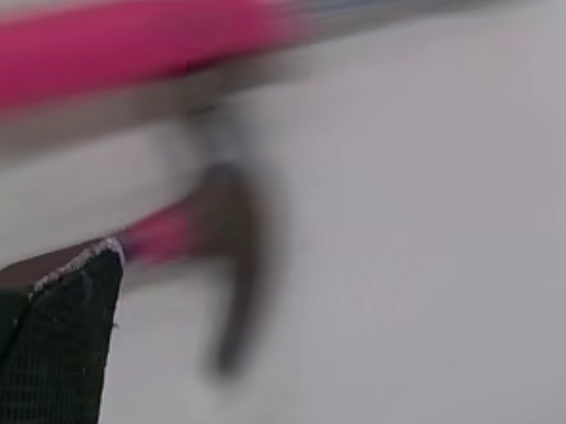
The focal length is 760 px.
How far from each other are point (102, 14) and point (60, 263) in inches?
3.41

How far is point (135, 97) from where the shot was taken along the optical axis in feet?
0.58

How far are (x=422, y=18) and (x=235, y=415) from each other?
0.12 metres

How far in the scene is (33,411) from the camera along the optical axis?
0.07 m

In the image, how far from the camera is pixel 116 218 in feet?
0.58

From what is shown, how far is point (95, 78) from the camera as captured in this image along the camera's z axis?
16.5 cm

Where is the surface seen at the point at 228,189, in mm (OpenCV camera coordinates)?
(-13, -5, 184)

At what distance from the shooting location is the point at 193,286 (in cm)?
18.0

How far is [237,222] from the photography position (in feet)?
0.61

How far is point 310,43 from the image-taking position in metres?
0.19

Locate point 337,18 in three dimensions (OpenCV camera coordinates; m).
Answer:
(0.014, -0.050, 0.195)

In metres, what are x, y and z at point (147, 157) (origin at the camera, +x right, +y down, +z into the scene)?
(-0.032, -0.013, 0.178)

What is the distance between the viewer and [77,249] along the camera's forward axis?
96 mm

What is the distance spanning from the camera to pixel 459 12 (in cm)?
21.1
